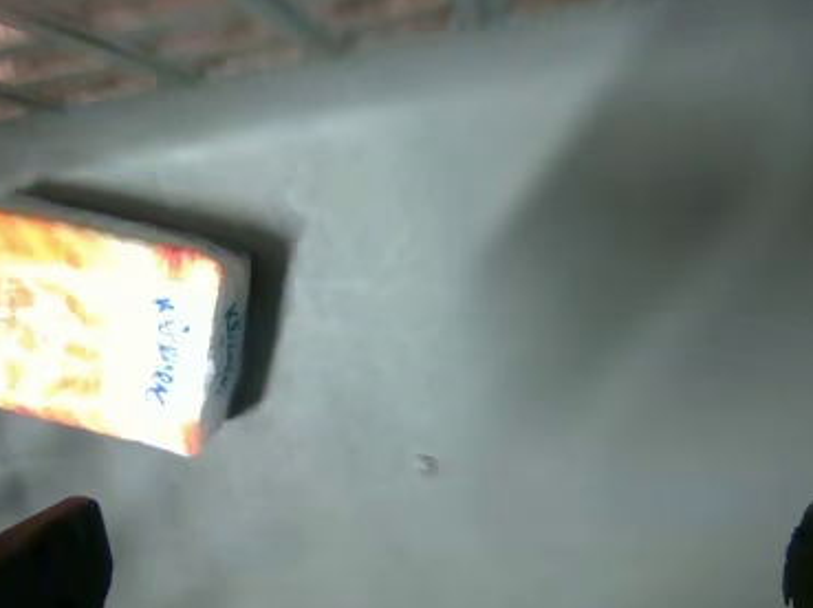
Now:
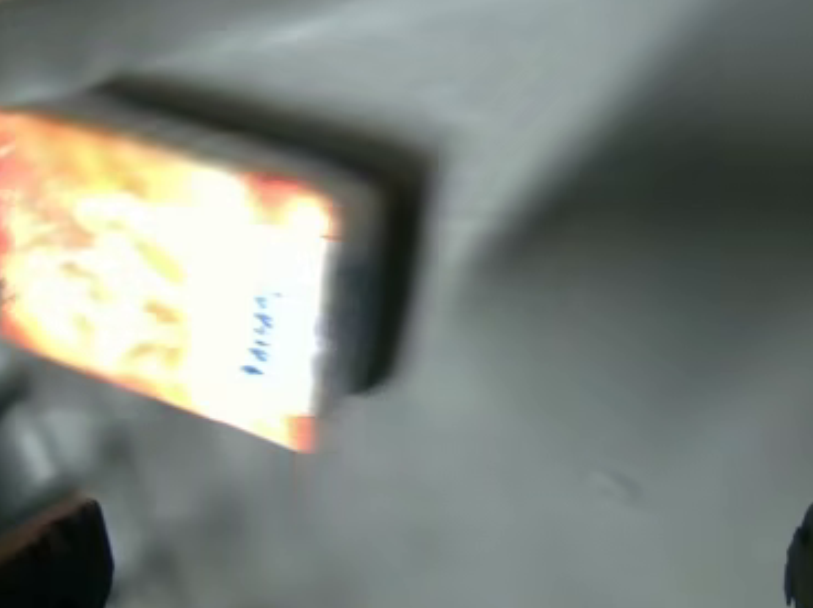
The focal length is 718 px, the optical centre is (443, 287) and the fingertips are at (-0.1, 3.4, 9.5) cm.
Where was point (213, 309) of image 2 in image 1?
[126, 346]
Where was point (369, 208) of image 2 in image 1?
[243, 272]
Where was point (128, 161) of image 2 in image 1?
[66, 240]
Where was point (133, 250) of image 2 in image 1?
[64, 305]
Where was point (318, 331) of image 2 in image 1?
[210, 357]
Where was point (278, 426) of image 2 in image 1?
[176, 435]
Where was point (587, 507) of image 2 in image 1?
[412, 482]
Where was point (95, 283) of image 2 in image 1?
[28, 333]
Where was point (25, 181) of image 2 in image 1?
out of view
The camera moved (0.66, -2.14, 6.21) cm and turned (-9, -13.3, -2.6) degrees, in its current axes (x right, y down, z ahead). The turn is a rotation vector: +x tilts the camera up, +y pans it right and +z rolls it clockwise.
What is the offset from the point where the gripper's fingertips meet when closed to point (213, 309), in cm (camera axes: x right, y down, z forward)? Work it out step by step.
Same point in image 1: (126, 346)
Lens distortion: small
With the camera's turn undone = (126, 346) rotated by (9, 13.3, 2.6) degrees = (310, 223)
Disparity in x = 310 − 213 = 97 px
Pixels from centre = 310 − 443 = -133 px
Depth = (focal length × move right − pixels from centre × move ahead) ÷ disparity = (718 × 0.66 − (-133) × 6.21) ÷ 97 = (473.88 − (-825.93)) ÷ 97 = 1299.81 ÷ 97 = 13.4 cm
Right of the camera = (x − centre x) × depth ÷ focal length = (213 − 443) × 13.4 ÷ 718 = -4.3 cm
Down from the camera = (y − centre y) × depth ÷ focal length = (309 − 287) × 13.4 ÷ 718 = 0.4 cm
Offset = (right, down, depth) − fingertips = (-4.3, 0.4, 13.4) − (-0.1, 3.4, 9.5) = (-4.2, -3.0, 3.9) cm
Between the fingers? no
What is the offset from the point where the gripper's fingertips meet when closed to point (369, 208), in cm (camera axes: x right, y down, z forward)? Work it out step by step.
Same point in image 1: (243, 272)
Lens distortion: small
With the camera's turn undone = (243, 272) rotated by (9, 13.3, 2.6) degrees = (416, 155)
Disparity in y = 155 − 208 = -53 px
Pixels from centre = 155 − 287 = -132 px
Depth = (focal length × move down − pixels from centre × move ahead) ÷ disparity = (718 × (-2.14) − (-132) × 6.21) ÷ (-53) = (-1536.52 − (-819.72)) ÷ (-53) = -716.8 ÷ (-53) = 13.5 cm
Right of the camera = (x − centre x) × depth ÷ focal length = (369 − 443) × 13.5 ÷ 718 = -1.4 cm
Down from the camera = (y − centre y) × depth ÷ focal length = (208 − 287) × 13.5 ÷ 718 = -1.5 cm
Offset = (right, down, depth) − fingertips = (-1.4, -1.5, 13.5) − (-0.1, 3.4, 9.5) = (-1.3, -4.9, 4.0) cm
Between the fingers? no
